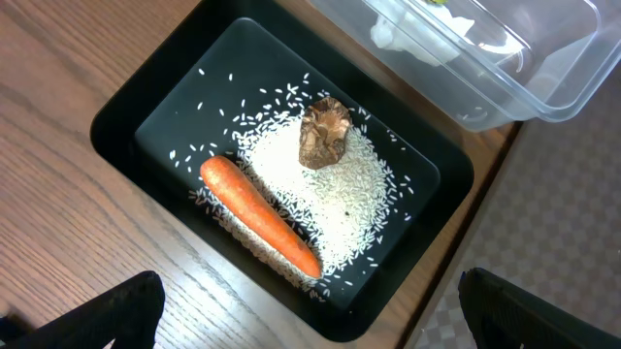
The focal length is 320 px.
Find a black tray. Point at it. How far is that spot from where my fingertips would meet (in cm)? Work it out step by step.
Where the fingertips would meet: pixel (309, 286), depth ≈ 9.5 cm
Black tray: pixel (240, 38), depth ≈ 29.6 cm
Ahead = object depth − fingertip depth = 29.6 − 9.5 = 20.1 cm
Right of the fingertips ≈ -6.7 cm
Down from the fingertips ≈ -16.3 cm
Straight-line distance = √(ahead² + right² + down²) = √(20.1² + (-6.7)² + (-16.3)²) = 26.7 cm
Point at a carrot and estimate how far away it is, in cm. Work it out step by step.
Position in the image: (227, 182)
Edges: (206, 160), (318, 277)
Size in pixels = √((318 − 206)² + (277 − 160)²) = 162 px
Real size ≈ 13.5 cm
Distance from the camera = focal length × real size / size in pixels = 320 × 13.5 / 162 = 26.7 cm
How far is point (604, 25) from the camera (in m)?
0.242
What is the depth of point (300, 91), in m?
0.294
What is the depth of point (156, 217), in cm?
27.8
